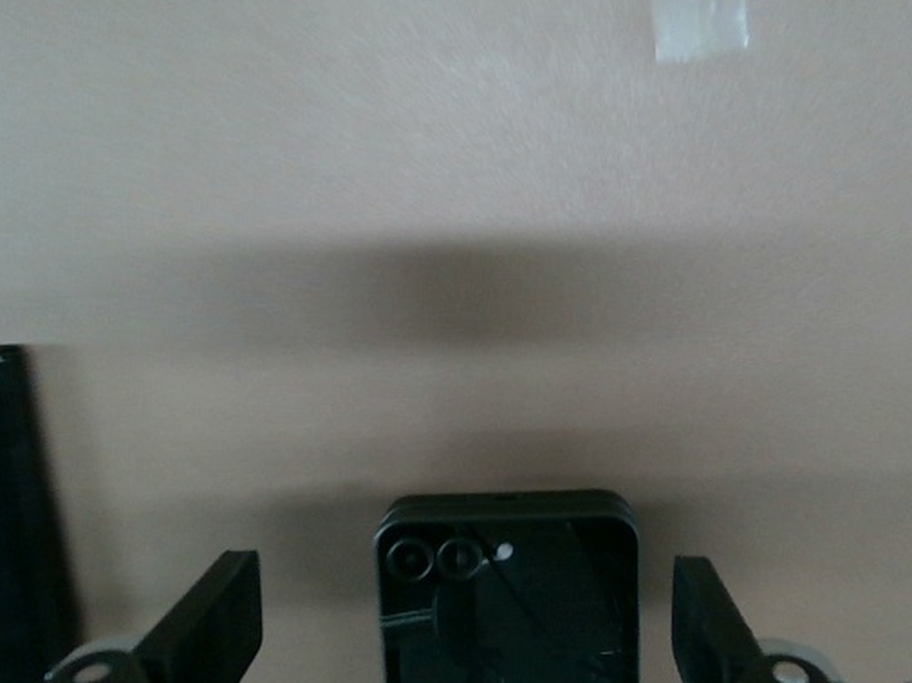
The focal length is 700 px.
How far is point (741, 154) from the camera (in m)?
0.181
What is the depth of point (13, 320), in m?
0.189
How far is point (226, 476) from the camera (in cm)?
19.7
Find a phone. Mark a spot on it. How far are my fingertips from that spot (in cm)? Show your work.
Where the fingertips would meet: at (469, 570), depth ~ 16.4 cm
Phone: at (510, 597), depth ~ 18.5 cm
Forward = object depth - fingertip depth = 18.5 - 16.4 = 2.1 cm
Right of the fingertips ~ 1.0 cm
Down from the fingertips ~ 1.5 cm
Total distance = sqrt(forward**2 + right**2 + down**2) = sqrt(2.1**2 + 1.0**2 + 1.5**2) = 2.8 cm
